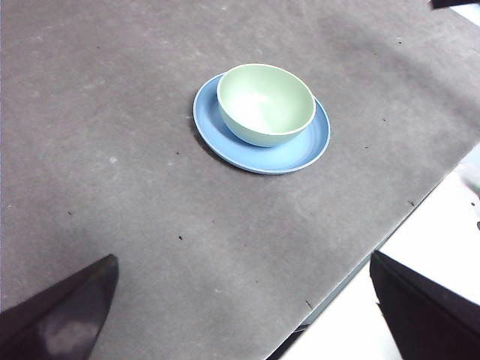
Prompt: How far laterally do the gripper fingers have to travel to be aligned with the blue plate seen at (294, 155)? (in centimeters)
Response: right 6.7 cm

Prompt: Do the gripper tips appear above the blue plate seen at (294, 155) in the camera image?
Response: no

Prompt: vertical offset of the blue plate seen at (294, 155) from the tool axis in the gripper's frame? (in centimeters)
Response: down 6.4 cm

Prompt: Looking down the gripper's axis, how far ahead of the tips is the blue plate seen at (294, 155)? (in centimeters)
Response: 35.4 cm

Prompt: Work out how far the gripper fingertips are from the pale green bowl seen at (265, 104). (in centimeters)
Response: 43.1 cm

